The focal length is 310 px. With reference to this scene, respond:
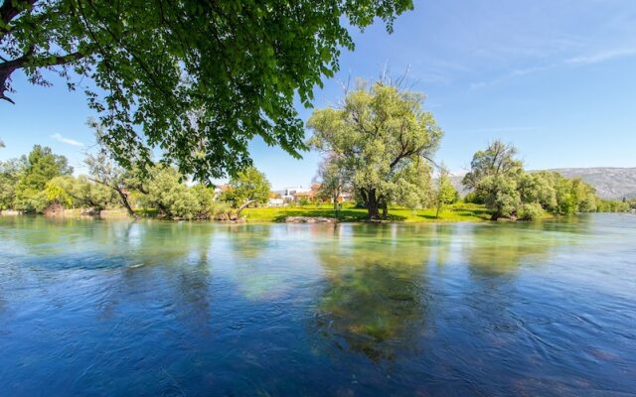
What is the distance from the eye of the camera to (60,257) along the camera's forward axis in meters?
15.5

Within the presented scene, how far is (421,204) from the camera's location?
40.1 metres

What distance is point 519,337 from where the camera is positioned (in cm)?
665

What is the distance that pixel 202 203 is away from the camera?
47.0 m

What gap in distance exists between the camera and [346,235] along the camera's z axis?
90.6 ft

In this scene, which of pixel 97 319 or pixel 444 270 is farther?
pixel 444 270

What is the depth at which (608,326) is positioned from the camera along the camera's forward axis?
7375mm

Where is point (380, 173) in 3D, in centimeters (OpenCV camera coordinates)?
(786, -321, 3938)

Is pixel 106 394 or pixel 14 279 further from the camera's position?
pixel 14 279

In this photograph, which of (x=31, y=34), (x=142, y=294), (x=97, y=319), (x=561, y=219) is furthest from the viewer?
(x=561, y=219)

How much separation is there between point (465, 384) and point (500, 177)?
190 feet

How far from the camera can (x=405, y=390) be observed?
188 inches

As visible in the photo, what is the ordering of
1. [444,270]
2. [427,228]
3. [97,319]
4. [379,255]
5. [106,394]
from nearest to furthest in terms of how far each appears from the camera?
[106,394] → [97,319] → [444,270] → [379,255] → [427,228]

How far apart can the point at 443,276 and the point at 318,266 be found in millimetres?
5285

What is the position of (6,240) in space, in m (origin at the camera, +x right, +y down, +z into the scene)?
(-21.59, 2.93, 21.55)

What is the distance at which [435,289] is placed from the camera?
10.4 meters

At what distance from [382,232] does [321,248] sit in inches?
470

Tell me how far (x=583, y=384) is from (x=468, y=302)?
404cm

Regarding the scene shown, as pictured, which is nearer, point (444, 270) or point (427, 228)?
point (444, 270)

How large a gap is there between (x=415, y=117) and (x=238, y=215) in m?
29.4

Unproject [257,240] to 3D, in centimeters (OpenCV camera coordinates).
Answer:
(-464, 326, 2400)

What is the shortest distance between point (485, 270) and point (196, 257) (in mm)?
13816

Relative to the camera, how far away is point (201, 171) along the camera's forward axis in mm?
8742
